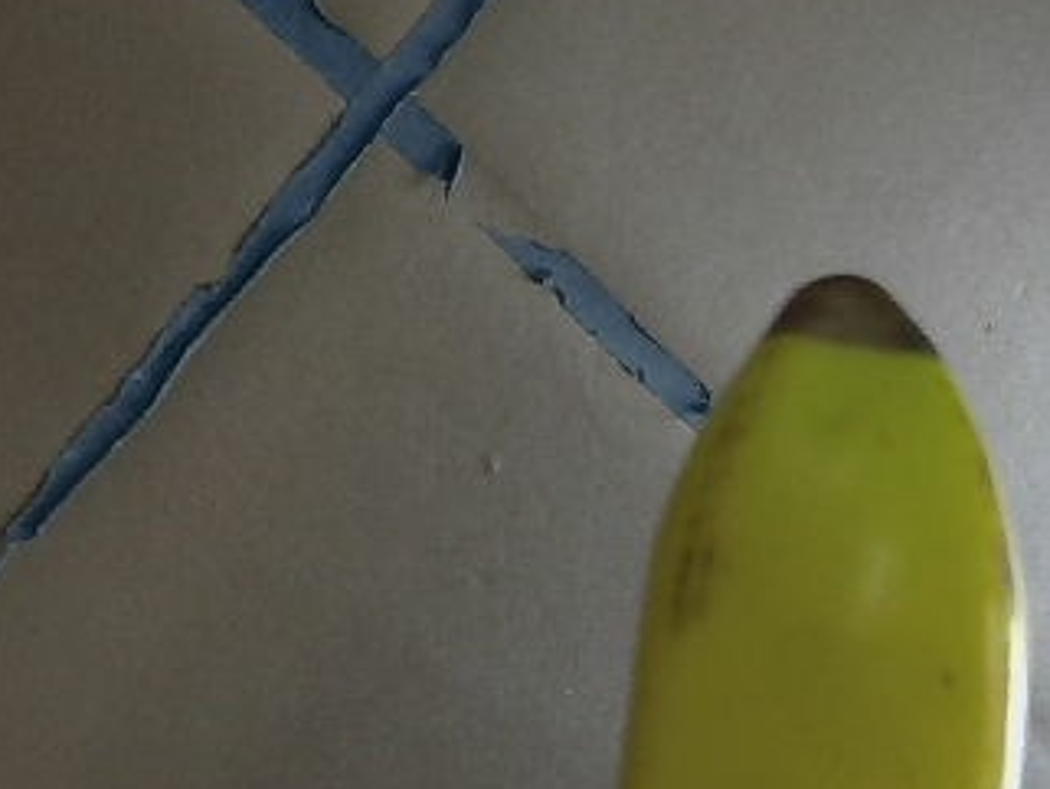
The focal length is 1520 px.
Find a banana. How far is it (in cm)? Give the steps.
Location: (822, 744)
Opposite edges: (646, 608), (1023, 646)
Size in pixels = sqrt((1023 - 646)^2 + (646 - 608)^2) = 379 px
Real size: about 3.5 cm
Depth = focal length * real size / size in pixels = 1520 * 3.5 / 379 = 14.0 cm
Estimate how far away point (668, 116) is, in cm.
34.2
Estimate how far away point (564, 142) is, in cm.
32.6
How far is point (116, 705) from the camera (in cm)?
29.5
